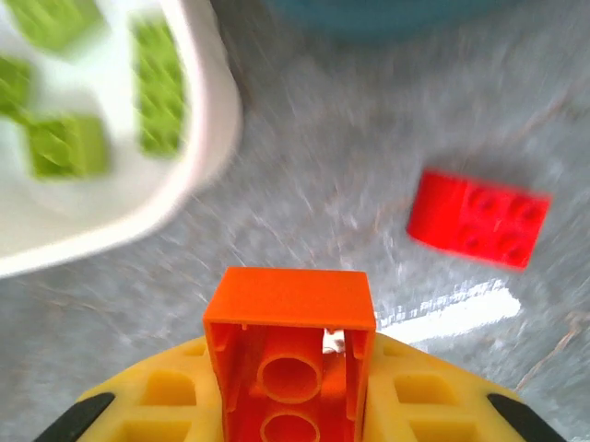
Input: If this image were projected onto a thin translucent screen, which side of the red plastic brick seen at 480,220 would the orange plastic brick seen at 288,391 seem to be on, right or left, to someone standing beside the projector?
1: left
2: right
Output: 1
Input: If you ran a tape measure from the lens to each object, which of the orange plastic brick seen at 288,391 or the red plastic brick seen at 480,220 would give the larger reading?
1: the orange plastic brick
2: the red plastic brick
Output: 2
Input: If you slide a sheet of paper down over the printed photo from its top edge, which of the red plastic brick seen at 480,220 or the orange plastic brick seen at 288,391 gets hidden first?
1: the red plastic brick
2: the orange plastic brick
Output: 1
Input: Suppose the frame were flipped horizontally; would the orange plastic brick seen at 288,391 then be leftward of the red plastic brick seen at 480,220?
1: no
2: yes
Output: 1
